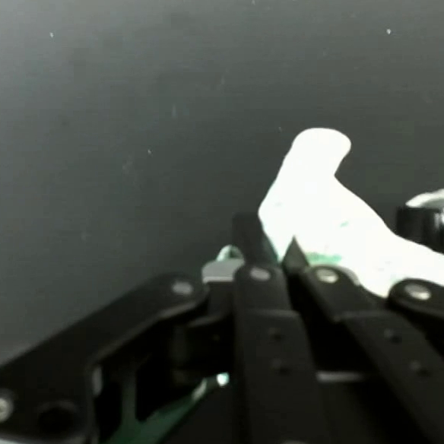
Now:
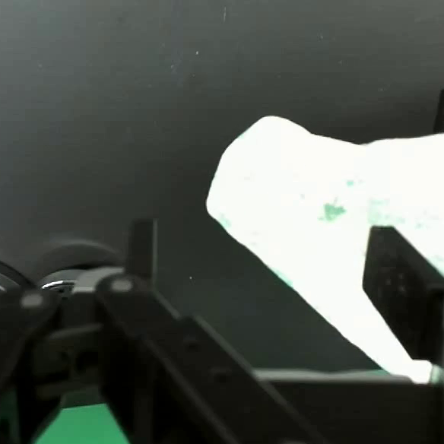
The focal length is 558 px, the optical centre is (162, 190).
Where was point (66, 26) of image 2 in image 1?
[8, 132]
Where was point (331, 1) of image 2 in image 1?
[286, 92]
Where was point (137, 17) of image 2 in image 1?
[83, 119]
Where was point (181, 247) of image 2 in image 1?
hidden
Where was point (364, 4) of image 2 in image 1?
[323, 93]
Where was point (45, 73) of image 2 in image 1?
out of view
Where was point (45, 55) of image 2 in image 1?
out of view
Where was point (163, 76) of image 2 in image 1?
[115, 177]
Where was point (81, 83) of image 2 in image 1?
[29, 189]
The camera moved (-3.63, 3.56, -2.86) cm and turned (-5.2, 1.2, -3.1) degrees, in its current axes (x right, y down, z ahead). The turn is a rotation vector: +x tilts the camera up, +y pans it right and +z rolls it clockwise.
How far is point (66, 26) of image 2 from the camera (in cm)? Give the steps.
Match in image 1: (8, 132)
Lens distortion: small
Without the rotation = (8, 132) rotated by (5.2, -1.2, 3.1) degrees = (-2, 71)
Parallax in x = -2 - 66 = -68 px
Pixels from centre = -2 - 162 = -164 px
Depth = (focal length * move right - pixels from centre * move ahead) / parallax = (558 * (-3.63) - (-164) * (-2.86)) / (-68) = (-2025.54 - 469.04) / (-68) = -2494.58 / (-68) = 36.7 cm
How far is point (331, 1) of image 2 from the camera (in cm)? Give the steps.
Match in image 1: (286, 92)
Lens distortion: small
Without the rotation = (286, 92) rotated by (5.2, -1.2, 3.1) degrees = (283, 46)
Parallax in x = 283 - 331 = -48 px
Pixels from centre = 283 - 162 = 121 px
Depth = (focal length * move right - pixels from centre * move ahead) / parallax = (558 * (-3.63) - 121 * (-2.86)) / (-48) = (-2025.54 - (-346.06)) / (-48) = -1679.48 / (-48) = 35.0 cm
